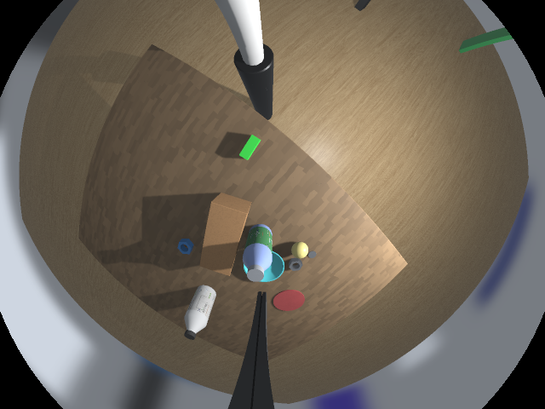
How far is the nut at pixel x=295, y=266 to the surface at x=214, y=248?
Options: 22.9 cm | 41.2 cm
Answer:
22.9 cm
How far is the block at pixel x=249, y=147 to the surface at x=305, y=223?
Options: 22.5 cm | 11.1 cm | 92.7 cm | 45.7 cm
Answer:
22.5 cm
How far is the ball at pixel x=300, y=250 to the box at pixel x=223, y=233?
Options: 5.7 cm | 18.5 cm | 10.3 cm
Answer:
18.5 cm
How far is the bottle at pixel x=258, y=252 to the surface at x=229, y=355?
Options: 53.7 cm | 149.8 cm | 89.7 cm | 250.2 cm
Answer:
250.2 cm
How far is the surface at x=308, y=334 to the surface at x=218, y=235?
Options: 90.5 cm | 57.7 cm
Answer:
57.7 cm
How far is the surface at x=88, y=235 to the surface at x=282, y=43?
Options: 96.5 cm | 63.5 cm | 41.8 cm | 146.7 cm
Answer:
146.7 cm
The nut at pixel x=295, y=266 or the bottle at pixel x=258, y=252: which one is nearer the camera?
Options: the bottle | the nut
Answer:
the bottle
